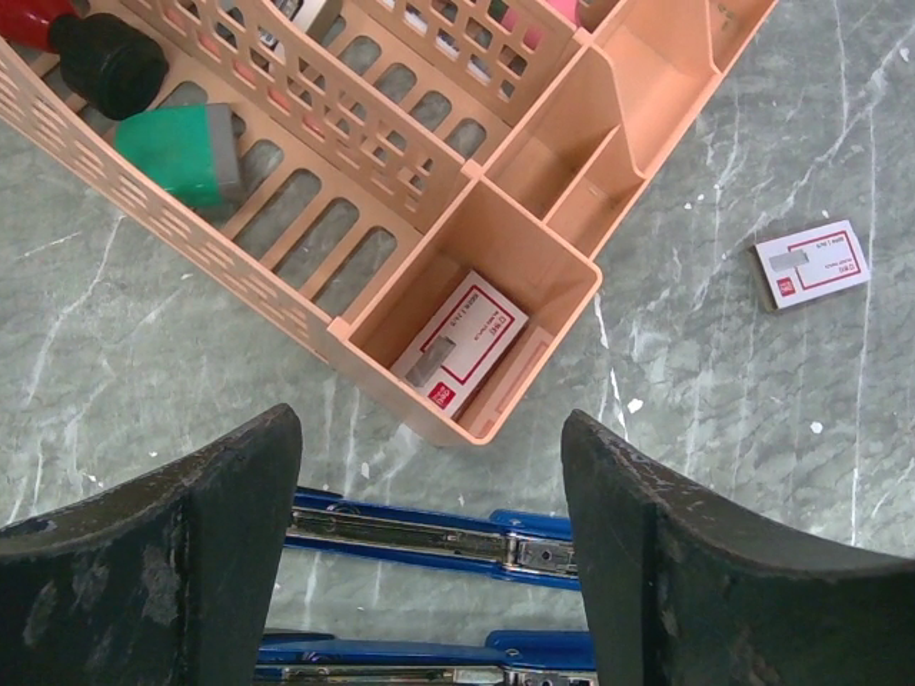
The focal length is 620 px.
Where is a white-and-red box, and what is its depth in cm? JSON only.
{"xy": [462, 342], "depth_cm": 29.8}
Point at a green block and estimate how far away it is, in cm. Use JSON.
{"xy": [182, 156], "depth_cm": 27.6}
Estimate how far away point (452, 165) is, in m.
0.24
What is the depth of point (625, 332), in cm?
33.4
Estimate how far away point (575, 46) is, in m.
0.26
